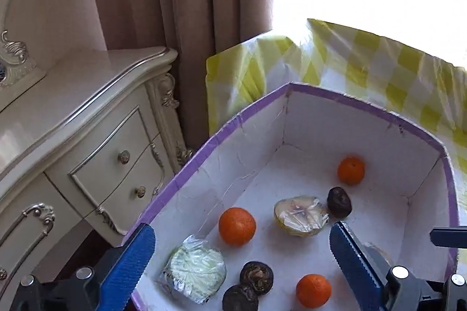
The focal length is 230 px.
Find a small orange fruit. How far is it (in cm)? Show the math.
Location: (237, 225)
Endpoints: (222, 213), (249, 240)
Span in pixels = √((249 − 222)² + (240 − 213)²) = 38 px
Real span ≈ 4.4 cm
Depth = focal length × real span / span in pixels = 230 × 4.4 / 38 = 26.6 cm
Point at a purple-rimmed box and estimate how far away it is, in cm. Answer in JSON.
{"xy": [284, 147], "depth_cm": 37.7}
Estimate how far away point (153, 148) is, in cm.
53.6
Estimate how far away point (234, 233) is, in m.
0.25
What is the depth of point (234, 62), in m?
0.26
